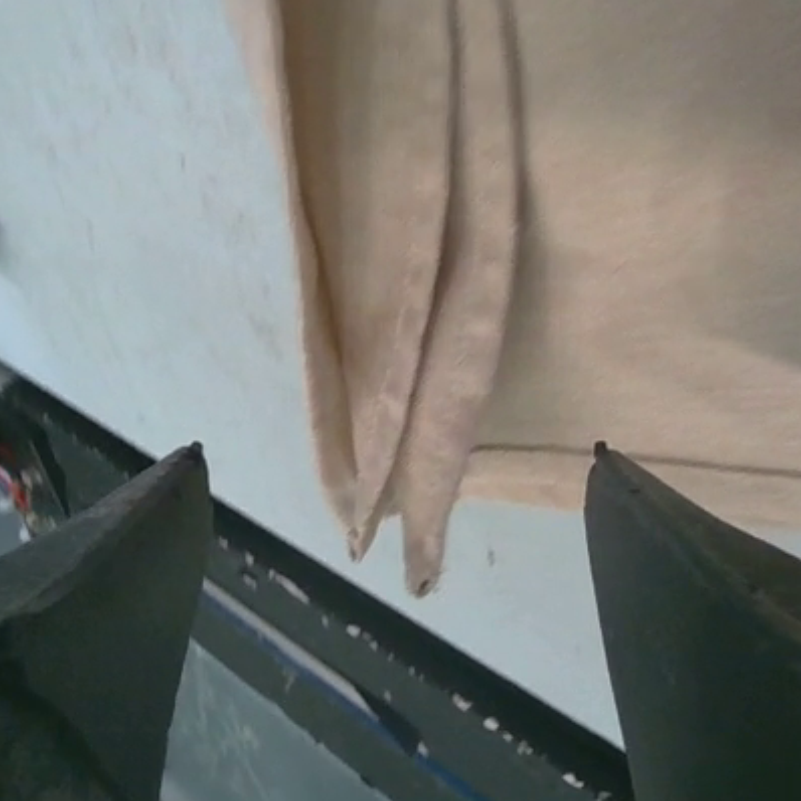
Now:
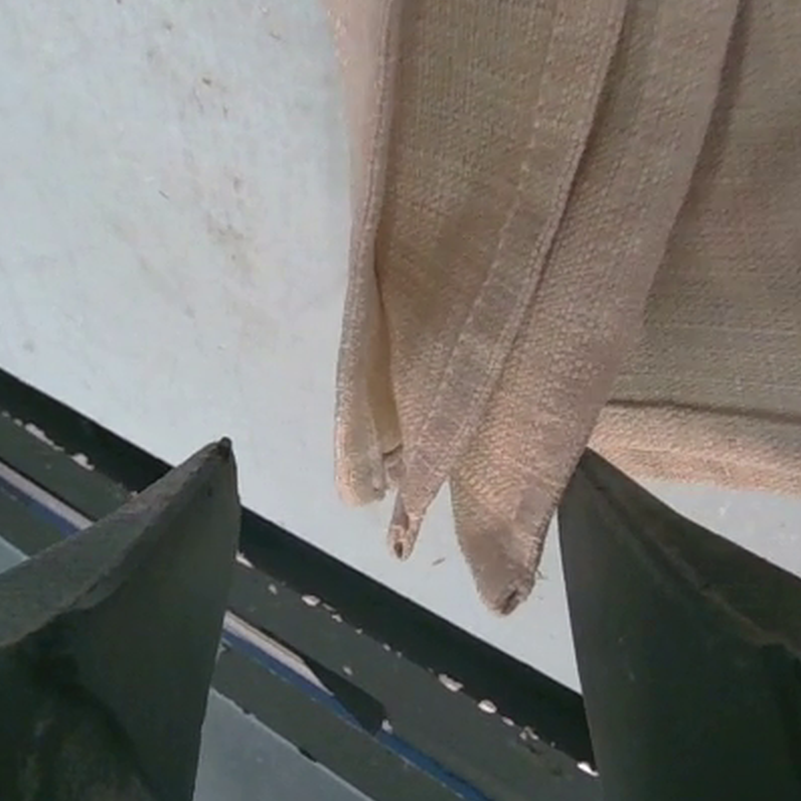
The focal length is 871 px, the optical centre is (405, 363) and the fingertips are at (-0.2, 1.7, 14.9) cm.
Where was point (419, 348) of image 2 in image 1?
[361, 407]
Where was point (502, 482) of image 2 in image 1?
[418, 502]
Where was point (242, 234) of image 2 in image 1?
[273, 327]
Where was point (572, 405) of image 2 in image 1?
[455, 442]
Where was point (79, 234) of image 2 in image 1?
[168, 329]
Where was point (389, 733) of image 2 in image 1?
[424, 756]
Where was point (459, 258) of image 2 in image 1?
[379, 342]
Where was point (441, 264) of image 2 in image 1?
[371, 346]
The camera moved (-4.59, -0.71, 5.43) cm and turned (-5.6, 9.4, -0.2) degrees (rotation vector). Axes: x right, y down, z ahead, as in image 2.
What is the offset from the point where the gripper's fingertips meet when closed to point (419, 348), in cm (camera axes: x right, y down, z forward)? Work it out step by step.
Match in image 1: (361, 407)
Lens distortion: small
Without the rotation = (361, 407) rotated by (5.6, -9.4, 0.2) degrees = (215, 321)
Disparity in x = 215 - 419 = -204 px
Pixels from centre = 215 - 405 = -190 px
Depth = (focal length * move right - pixels from centre * move ahead) / disparity = (871 * (-4.59) - (-190) * 5.43) / (-204) = (-3997.89 - (-1031.7)) / (-204) = -2966.19 / (-204) = 14.5 cm
Right of the camera = (x - centre x) * depth / focal length = (419 - 405) * 14.5 / 871 = 0.2 cm
Down from the camera = (y - centre y) * depth / focal length = (348 - 363) * 14.5 / 871 = -0.2 cm
From the fingertips = (right, down, depth) - fingertips = (0.2, -0.2, 14.5) - (-0.2, 1.7, 14.9) = (0.4, -1.9, -0.4) cm
If I closed now, would that point be between the fingertips? maybe
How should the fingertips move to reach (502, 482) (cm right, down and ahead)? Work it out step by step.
Match in image 1: (418, 502)
Lens distortion: small
Without the rotation = (418, 502) rotated by (5.6, -9.4, 0.2) degrees = (274, 416)
Disparity in x = 274 - 502 = -228 px
Pixels from centre = 274 - 405 = -131 px
Depth = (focal length * move right - pixels from centre * move ahead) / disparity = (871 * (-4.59) - (-131) * 5.43) / (-228) = (-3997.89 - (-711.33)) / (-228) = -3286.56 / (-228) = 14.4 cm
Right of the camera = (x - centre x) * depth / focal length = (502 - 405) * 14.4 / 871 = 1.6 cm
Down from the camera = (y - centre y) * depth / focal length = (482 - 363) * 14.4 / 871 = 2.0 cm
From the fingertips = (right, down, depth) - fingertips = (1.6, 2.0, 14.4) - (-0.2, 1.7, 14.9) = (1.8, 0.3, -0.5) cm
If I closed now, would that point be between the fingertips? yes
